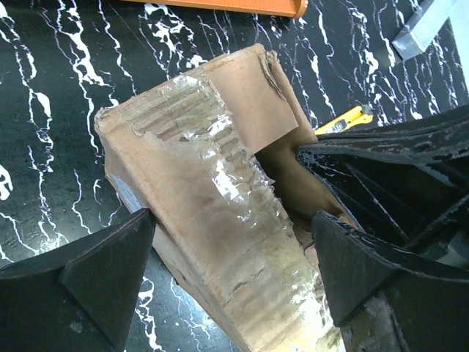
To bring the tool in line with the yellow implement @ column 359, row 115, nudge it right.
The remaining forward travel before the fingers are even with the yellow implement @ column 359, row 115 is 0.30 m.
